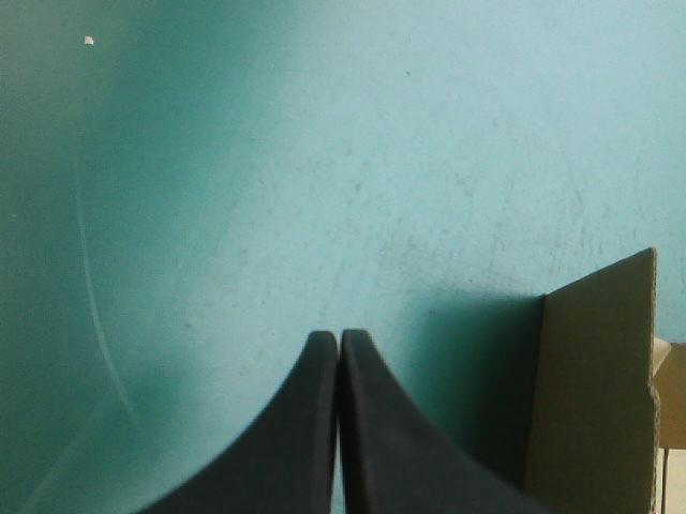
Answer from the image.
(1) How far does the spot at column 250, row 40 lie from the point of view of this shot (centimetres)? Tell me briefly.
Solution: I'd estimate 30.2 centimeters.
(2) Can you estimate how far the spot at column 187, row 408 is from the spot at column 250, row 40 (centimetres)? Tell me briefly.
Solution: About 19.9 centimeters.
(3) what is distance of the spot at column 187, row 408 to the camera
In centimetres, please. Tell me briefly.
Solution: It's 23.9 centimeters away.
